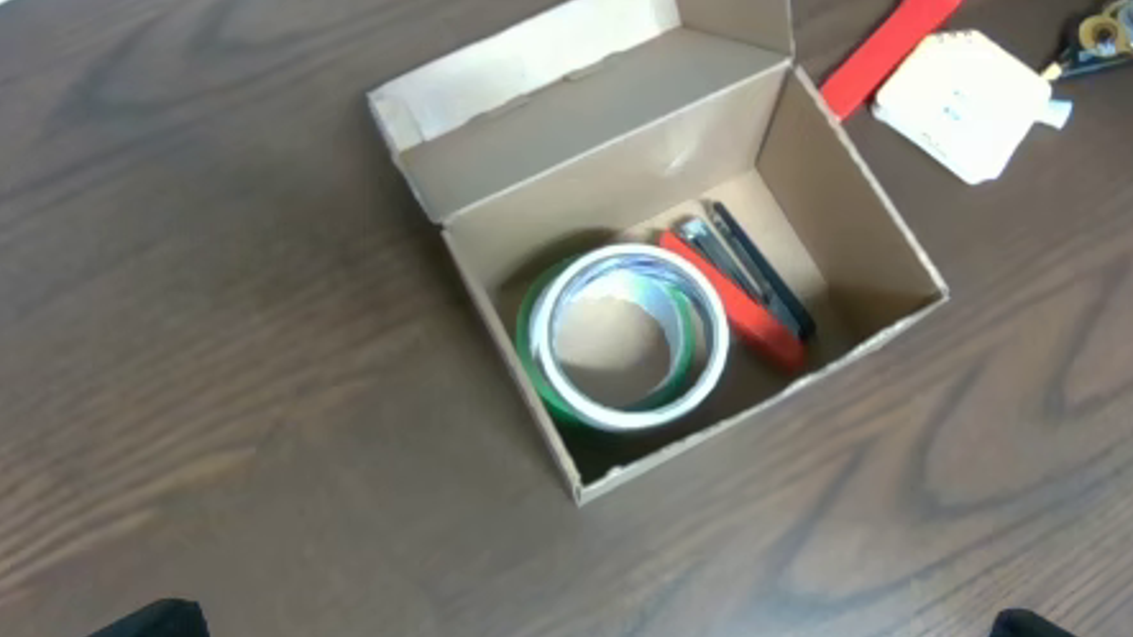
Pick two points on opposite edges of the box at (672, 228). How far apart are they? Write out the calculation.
Real span: about 26.5 cm
Edges: (556, 8), (767, 406)
Span in pixels = sqrt((767 - 556)^2 + (406 - 8)^2) = 450 px
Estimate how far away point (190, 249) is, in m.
0.490
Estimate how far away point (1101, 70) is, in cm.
51.6
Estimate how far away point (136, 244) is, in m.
0.491
